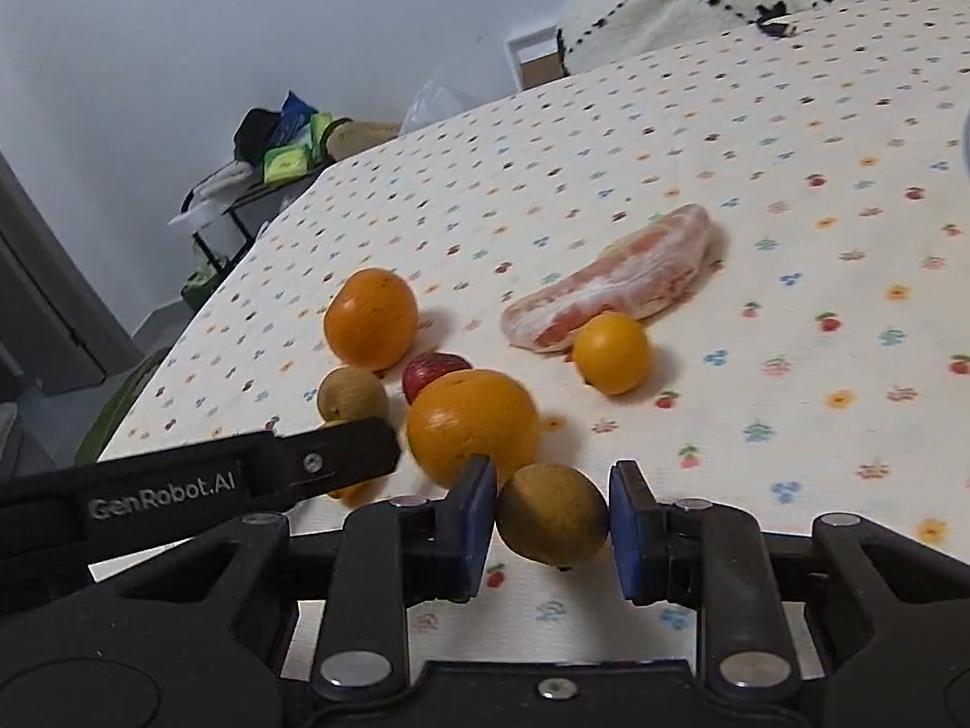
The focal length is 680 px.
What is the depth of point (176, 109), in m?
1.89
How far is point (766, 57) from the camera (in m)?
0.39
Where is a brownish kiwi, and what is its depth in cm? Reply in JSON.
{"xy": [550, 507], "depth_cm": 12.3}
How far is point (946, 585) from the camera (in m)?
0.07
